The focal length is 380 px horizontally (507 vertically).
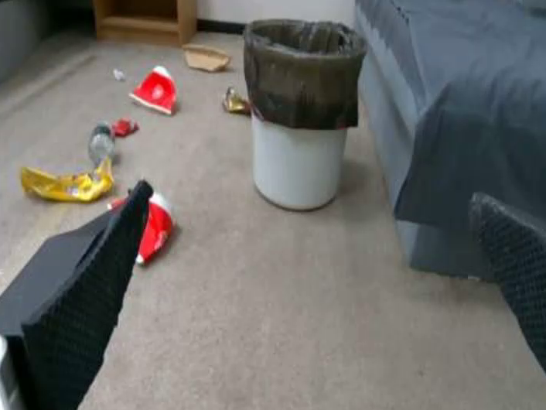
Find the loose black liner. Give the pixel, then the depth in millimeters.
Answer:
(305,75), 691 millimeters

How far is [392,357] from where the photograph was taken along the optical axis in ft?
1.805

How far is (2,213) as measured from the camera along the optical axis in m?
0.742

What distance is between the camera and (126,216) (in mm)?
108

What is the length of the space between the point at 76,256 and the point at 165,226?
24.35 inches

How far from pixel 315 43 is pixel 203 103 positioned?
487 mm

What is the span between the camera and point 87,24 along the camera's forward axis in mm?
1869

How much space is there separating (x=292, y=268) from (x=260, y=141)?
9.05 inches

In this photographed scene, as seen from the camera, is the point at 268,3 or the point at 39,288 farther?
the point at 268,3

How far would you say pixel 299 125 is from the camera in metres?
0.723

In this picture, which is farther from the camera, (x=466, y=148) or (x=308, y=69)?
(x=308, y=69)

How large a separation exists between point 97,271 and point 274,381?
453 mm

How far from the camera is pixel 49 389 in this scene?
76mm

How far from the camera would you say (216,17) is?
6.395ft

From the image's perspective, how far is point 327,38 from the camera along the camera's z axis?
2.845 ft

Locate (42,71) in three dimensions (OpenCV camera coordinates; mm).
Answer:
(-814, -353, 1351)

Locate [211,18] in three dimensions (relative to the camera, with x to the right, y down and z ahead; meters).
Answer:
(-0.314, -0.717, 1.951)

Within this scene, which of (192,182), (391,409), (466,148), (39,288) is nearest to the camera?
(39,288)
